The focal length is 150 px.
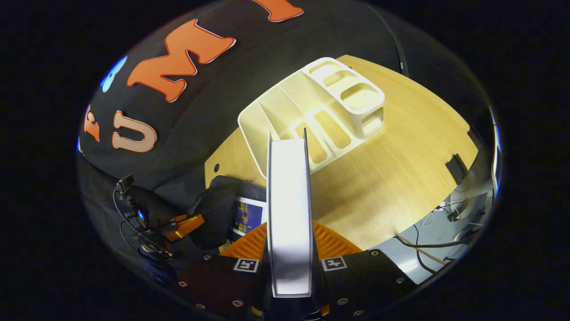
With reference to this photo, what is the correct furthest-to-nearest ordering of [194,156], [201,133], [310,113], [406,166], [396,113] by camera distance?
1. [194,156]
2. [201,133]
3. [310,113]
4. [396,113]
5. [406,166]

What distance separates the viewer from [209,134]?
64.8cm

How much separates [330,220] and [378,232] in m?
0.13

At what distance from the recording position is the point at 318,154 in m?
0.41

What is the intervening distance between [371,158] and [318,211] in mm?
208

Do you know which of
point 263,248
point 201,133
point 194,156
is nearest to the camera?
point 263,248

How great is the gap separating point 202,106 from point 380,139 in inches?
25.97

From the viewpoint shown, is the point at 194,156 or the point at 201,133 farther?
the point at 194,156

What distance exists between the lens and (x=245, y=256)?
0.261 feet

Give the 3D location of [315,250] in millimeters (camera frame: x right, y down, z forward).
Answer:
(21, 72, 87)

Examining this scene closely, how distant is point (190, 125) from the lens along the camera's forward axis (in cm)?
53.1

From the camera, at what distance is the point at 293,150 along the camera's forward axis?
5.18 inches

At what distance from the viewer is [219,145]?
0.76 meters

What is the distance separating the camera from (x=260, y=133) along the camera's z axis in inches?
18.28

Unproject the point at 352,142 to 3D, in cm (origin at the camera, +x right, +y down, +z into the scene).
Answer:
(18.2, -6.9, 35.5)

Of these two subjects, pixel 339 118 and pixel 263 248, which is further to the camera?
pixel 339 118

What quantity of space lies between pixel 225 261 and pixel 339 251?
0.08 meters

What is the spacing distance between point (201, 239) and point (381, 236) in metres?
0.47

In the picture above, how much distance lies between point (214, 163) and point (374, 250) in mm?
823

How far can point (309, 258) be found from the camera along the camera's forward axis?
0.09 metres

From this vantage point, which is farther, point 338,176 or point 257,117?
point 257,117

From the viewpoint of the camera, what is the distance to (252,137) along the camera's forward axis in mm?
404

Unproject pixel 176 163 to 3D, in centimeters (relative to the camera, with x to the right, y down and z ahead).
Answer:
(-69.1, -0.5, 69.8)
